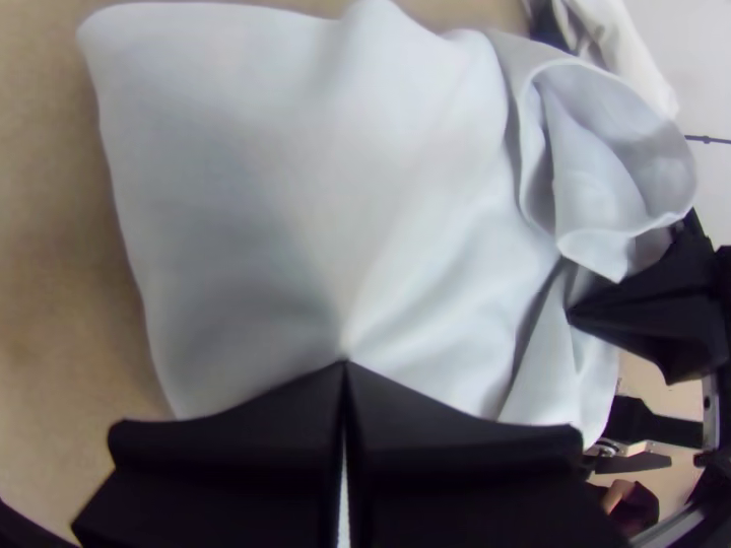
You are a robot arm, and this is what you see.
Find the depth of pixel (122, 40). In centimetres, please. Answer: 6.6cm.
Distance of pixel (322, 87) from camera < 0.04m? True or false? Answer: False.
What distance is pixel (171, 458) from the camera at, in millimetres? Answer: 37mm.
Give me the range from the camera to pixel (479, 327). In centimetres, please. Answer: 14.8cm.
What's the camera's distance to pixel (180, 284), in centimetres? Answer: 8.7cm.
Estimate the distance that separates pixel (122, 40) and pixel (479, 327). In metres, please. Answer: 0.172m.
